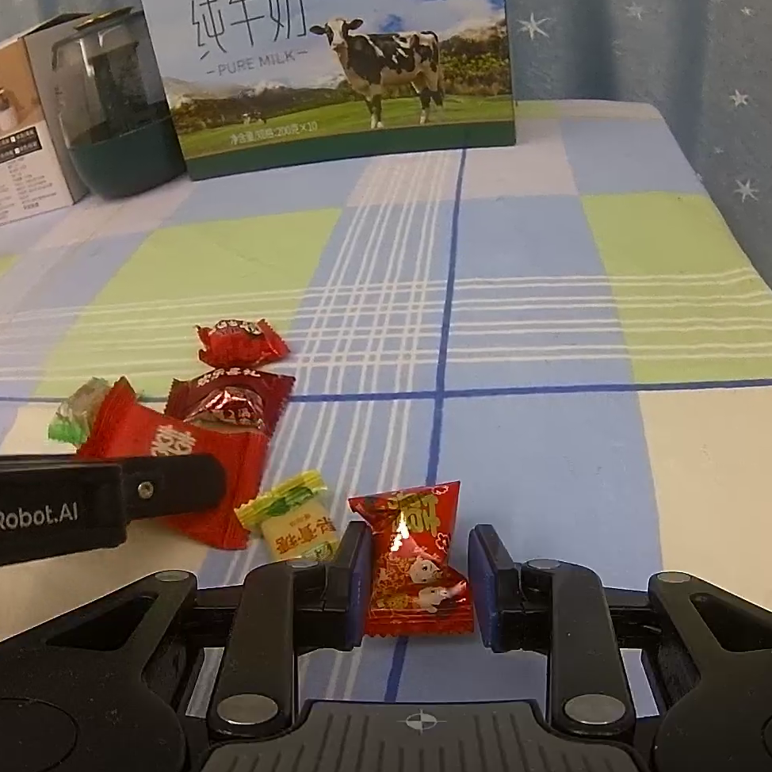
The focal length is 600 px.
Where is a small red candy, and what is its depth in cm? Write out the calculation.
Location: (234, 343)
Opposite edges: (202, 343), (285, 343)
Apparent size = 285 − 202 = 83 px
Real size ≈ 3.7 cm
Distance = focal length × real size / apparent size = 600 × 3.7 / 83 = 26.7 cm
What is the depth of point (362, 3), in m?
0.35
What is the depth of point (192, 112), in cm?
41.5
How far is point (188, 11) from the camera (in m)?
0.36
